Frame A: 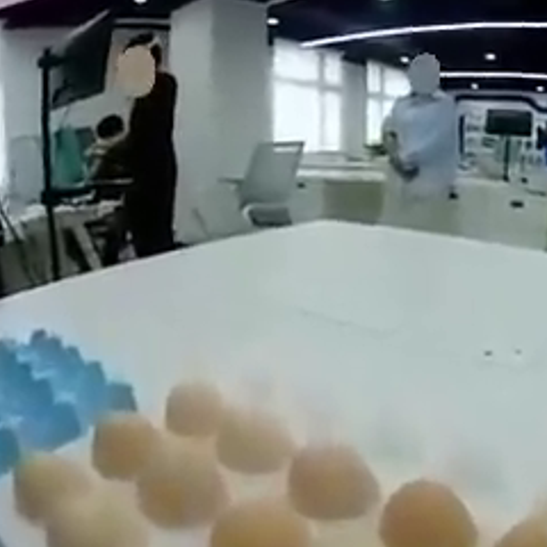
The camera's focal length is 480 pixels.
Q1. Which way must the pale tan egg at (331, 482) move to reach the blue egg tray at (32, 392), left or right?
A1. Left

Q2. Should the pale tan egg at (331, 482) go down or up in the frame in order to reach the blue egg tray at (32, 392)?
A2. Up

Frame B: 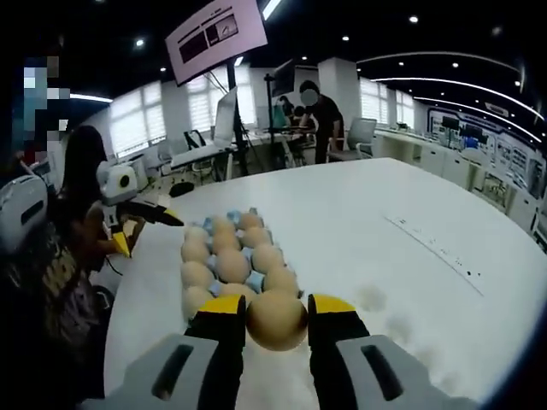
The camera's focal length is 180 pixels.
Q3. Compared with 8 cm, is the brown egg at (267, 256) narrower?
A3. Yes

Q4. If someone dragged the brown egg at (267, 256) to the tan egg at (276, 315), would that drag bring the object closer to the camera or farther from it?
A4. Closer

